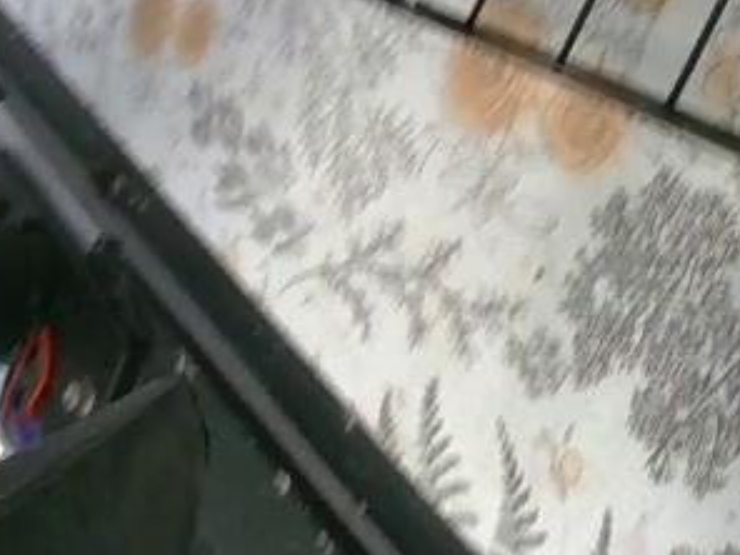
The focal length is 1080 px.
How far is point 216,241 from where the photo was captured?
0.413 metres

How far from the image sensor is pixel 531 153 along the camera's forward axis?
0.959 ft

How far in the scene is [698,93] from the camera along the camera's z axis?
0.251 metres

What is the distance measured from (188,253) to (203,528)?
4.15 inches

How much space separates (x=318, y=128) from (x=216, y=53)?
0.265 ft

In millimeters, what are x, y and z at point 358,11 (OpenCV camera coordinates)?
(-3, -88, 361)

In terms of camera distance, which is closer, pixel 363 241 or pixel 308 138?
pixel 363 241

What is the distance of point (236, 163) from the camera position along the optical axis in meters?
0.409

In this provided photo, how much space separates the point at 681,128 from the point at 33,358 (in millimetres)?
336

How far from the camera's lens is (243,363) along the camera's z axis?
15.45 inches

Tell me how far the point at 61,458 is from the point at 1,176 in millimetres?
473

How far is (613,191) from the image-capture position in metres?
0.269

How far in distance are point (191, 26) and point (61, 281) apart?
0.414ft

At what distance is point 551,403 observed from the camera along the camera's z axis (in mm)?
277

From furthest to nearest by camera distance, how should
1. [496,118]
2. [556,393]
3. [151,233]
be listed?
[151,233] → [496,118] → [556,393]

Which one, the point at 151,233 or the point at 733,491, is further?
the point at 151,233

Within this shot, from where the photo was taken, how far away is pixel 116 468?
0.402ft

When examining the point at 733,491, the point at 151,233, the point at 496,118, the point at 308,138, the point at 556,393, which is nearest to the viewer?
the point at 733,491

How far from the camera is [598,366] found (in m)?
0.267

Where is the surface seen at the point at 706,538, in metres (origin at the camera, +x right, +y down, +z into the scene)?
(0.076, 0.059, 0.237)

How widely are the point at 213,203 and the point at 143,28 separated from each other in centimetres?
10.7

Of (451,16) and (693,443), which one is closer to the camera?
(693,443)

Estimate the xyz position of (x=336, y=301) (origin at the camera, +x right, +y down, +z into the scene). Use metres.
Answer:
(-0.010, 0.008, 0.353)
